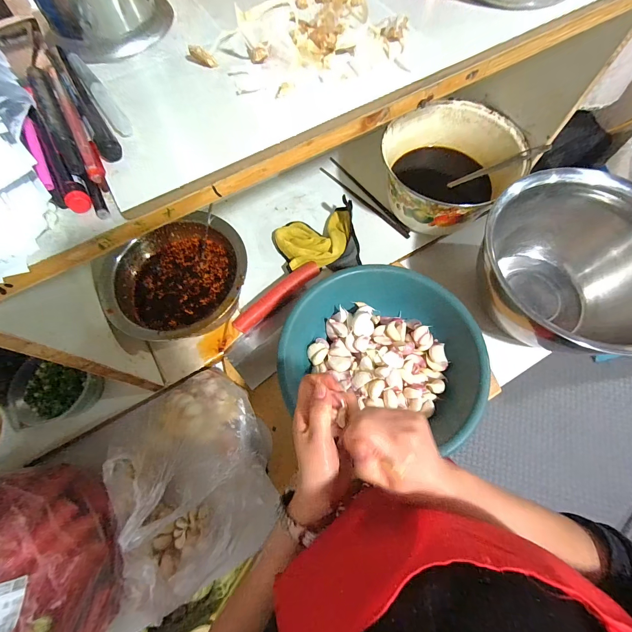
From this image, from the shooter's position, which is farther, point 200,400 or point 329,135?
point 200,400

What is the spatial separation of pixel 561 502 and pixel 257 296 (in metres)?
1.464

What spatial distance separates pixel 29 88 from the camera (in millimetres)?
258

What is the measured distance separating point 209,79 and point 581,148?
63.97 inches

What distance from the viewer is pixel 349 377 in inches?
18.86

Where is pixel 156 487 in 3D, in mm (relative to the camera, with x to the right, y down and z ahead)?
(-168, 180, 329)

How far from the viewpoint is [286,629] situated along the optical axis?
207 millimetres

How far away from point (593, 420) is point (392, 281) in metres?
1.470

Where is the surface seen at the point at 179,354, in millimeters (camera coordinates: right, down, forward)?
(-233, 66, 533)

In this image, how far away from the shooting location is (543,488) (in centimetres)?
124.8

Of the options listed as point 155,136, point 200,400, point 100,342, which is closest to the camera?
point 155,136

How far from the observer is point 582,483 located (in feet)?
4.104

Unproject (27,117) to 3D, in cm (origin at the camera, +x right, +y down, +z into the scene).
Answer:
(-23.0, -15.8, 25.0)

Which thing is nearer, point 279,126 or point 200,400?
point 279,126

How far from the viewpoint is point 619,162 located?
113.2cm

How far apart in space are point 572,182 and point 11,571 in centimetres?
84.7

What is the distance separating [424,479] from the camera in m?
0.273

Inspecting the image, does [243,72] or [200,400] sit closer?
[243,72]

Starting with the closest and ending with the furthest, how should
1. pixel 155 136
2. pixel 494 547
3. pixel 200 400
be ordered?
pixel 494 547, pixel 155 136, pixel 200 400

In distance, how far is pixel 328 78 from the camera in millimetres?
265

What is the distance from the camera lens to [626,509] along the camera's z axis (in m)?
1.208

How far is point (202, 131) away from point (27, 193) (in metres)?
0.131

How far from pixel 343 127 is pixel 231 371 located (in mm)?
398
